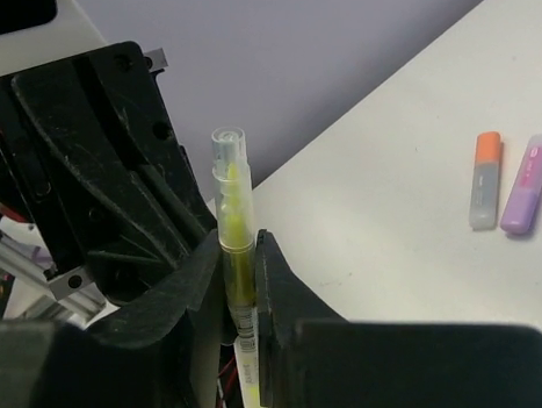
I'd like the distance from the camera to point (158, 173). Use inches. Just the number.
6.6
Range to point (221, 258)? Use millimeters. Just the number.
126
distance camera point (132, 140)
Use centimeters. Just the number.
17.3
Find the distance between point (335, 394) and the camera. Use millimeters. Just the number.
31
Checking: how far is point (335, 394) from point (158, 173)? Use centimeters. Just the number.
14.7
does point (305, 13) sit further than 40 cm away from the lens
yes
